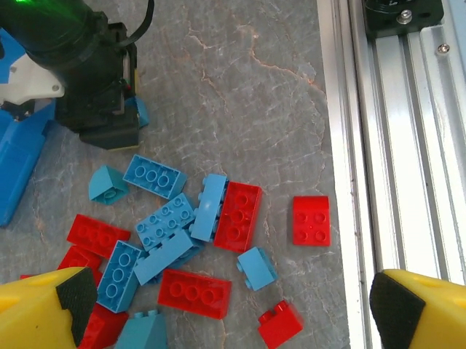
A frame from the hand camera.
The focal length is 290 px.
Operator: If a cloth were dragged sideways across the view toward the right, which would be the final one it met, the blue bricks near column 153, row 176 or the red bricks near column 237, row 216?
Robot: the red bricks
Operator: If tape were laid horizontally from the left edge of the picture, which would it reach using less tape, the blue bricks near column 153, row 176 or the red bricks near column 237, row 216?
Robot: the blue bricks
